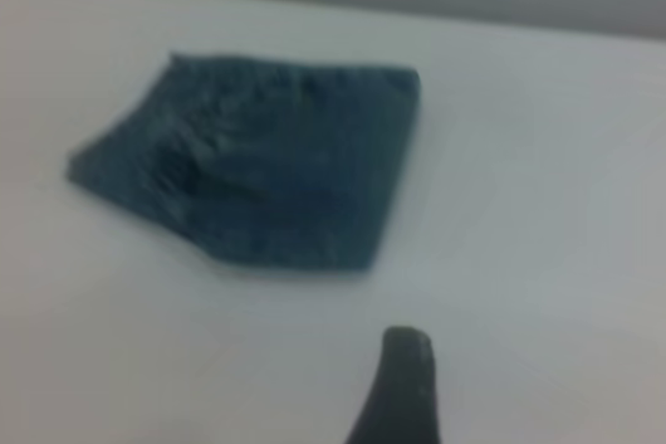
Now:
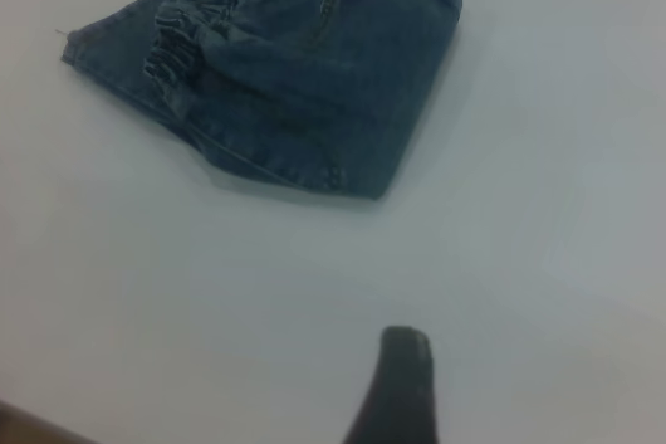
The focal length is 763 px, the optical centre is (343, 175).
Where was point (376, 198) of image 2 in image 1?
[363, 268]
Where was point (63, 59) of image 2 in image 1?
[66, 177]
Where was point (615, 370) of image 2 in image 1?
[590, 405]
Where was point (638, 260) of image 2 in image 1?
[600, 303]
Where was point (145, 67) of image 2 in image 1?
[143, 178]
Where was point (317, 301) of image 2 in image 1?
[323, 375]
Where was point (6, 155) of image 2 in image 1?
[27, 274]
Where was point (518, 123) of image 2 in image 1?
[481, 191]
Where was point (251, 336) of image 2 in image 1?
[269, 414]
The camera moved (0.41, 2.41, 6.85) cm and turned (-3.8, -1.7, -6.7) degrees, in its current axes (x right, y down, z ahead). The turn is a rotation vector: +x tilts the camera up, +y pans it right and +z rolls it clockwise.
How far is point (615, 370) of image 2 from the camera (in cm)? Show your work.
Match in image 1: (590, 405)
Lens distortion: small
Corrected for the turn = (590, 405) rotated by (3.8, 1.7, 6.7) degrees = (585, 381)
Parallax in x = 585 - 615 = -30 px
Pixels from centre = 585 - 343 = 242 px
Depth = (focal length × move right - pixels from centre × move ahead) / parallax = (763 × 0.41 - 242 × 6.85) / (-30) = (312.83 - 1657.7) / (-30) = -1344.87 / (-30) = 44.8 cm
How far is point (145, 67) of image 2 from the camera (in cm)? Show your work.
Match in image 1: (143, 178)
Lens distortion: small
Corrected for the turn = (143, 178) rotated by (3.8, 1.7, 6.7) degrees = (170, 106)
Parallax in y = 106 - 67 = 39 px
Pixels from centre = 106 - 175 = -69 px
Depth = (focal length × move down - pixels from centre × move ahead) / parallax = (763 × 2.41 - (-69) × 6.85) / 39 = (1838.83 - (-472.65)) / 39 = 2311.48 / 39 = 59.3 cm
